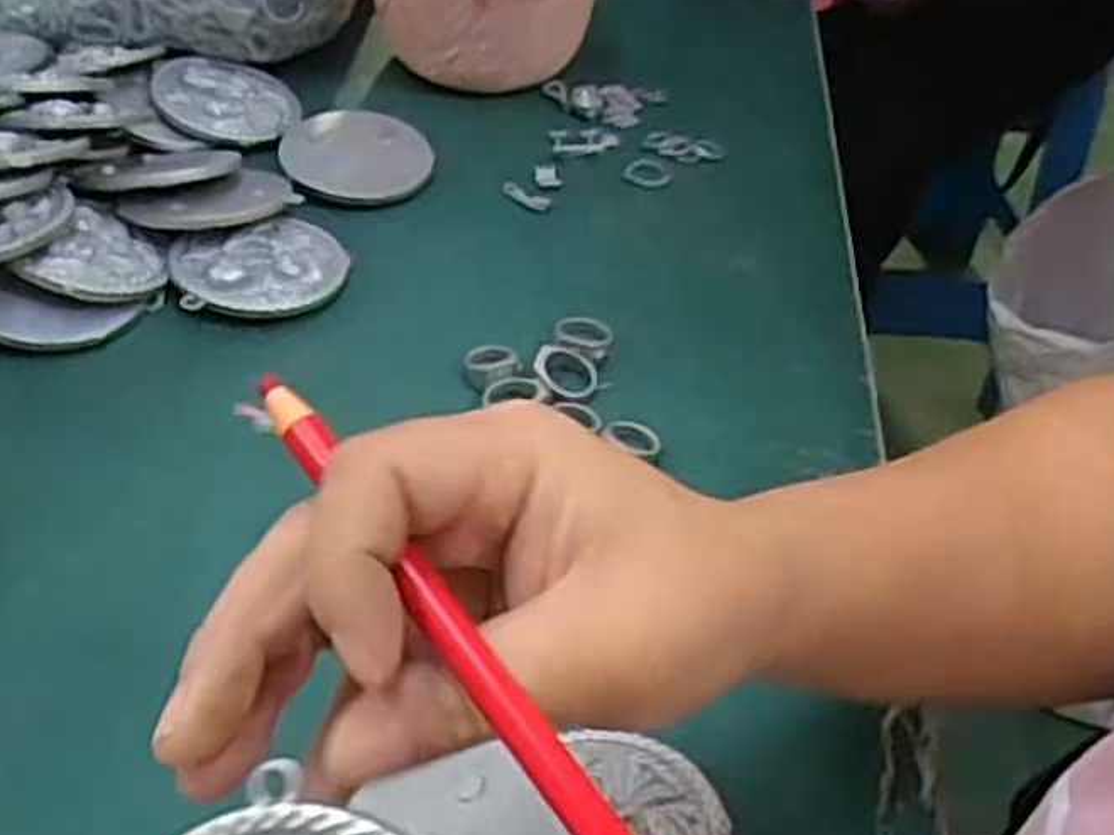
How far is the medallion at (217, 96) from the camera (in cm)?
59.6
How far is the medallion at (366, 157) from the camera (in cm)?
57.8
